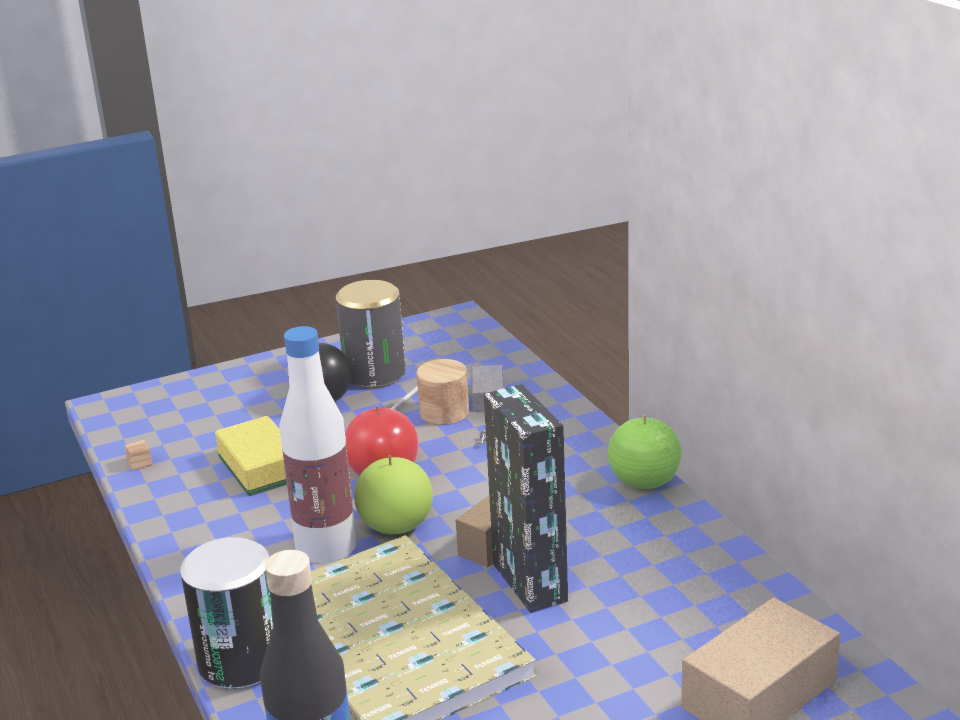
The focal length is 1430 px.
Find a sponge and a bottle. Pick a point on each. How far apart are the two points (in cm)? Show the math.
Sponge: at (253, 454), depth ≈ 149.5 cm
Bottle: at (315, 456), depth ≈ 131.9 cm
Difference across the image ≈ 8.6 cm
Depth difference = 149.5 − 131.9 = 17.6 cm
Total distance = √(difference across the image² + depth difference²) = √(8.6² + 17.6²) = 19.6 cm
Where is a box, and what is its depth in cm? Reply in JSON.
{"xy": [485, 383], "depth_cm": 162.5}
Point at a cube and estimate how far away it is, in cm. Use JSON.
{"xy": [138, 455], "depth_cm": 153.8}
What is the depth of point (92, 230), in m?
2.811
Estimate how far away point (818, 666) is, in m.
1.157
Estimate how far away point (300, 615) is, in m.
0.982
